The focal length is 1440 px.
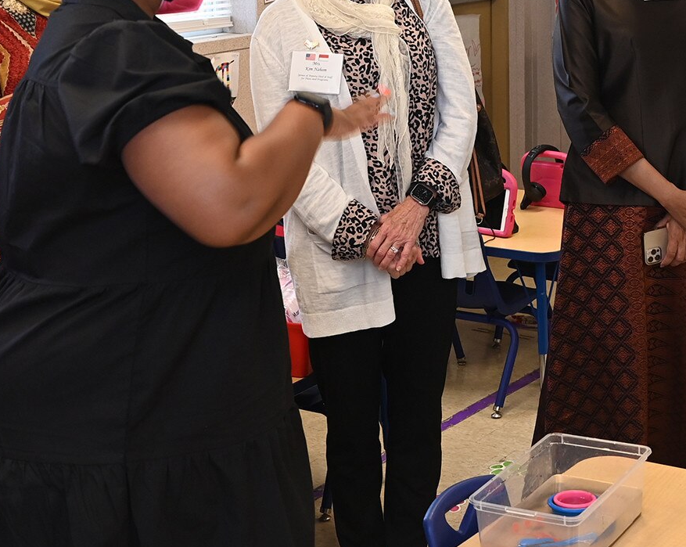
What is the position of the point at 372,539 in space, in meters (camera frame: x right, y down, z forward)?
(0.07, 0.59, 3.24)

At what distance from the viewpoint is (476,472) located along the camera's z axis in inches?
168

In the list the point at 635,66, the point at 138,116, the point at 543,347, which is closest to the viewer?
the point at 138,116

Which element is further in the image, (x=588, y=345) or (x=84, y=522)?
(x=588, y=345)

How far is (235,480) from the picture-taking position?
192cm

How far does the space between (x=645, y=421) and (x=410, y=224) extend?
915 millimetres

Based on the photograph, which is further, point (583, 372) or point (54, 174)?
point (583, 372)

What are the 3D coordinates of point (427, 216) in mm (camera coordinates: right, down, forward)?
(179, -122, 3065)

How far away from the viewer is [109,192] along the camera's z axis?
1816 mm

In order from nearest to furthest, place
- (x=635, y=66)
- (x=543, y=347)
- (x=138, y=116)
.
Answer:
(x=138, y=116) < (x=635, y=66) < (x=543, y=347)

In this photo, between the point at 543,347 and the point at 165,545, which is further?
the point at 543,347

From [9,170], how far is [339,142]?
50.7 inches

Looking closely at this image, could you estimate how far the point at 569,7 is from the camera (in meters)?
3.39

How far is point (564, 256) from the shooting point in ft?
11.6

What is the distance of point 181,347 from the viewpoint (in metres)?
1.86

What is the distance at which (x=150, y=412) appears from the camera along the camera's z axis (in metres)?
1.87

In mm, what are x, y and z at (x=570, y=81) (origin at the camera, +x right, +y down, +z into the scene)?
(534, -451, 3397)

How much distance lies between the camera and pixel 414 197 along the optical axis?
3.07m

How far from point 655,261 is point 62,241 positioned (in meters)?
1.97

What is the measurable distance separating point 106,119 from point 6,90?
120 cm

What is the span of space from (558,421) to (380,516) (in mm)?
592

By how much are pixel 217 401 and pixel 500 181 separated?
5.26 ft

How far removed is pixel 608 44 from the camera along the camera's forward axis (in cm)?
339
